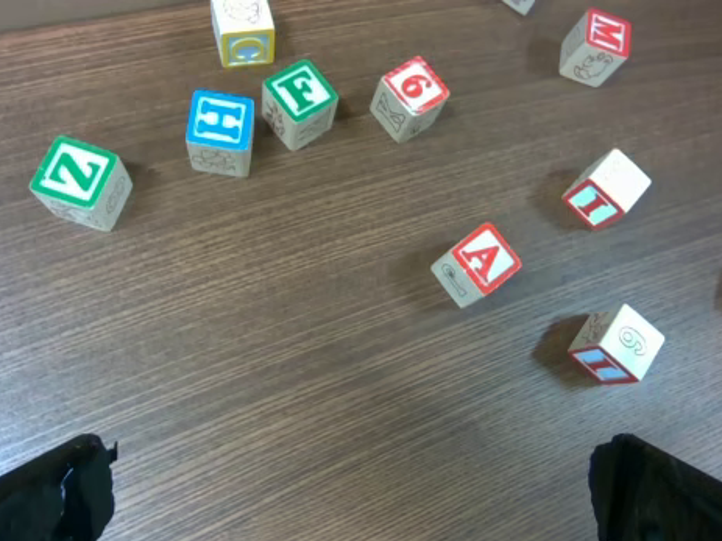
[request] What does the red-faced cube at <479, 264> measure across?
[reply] 2.8 centimeters
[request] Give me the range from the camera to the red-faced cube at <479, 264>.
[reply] 25.4 centimeters
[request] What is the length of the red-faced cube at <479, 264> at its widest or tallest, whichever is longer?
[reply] 4.0 centimeters
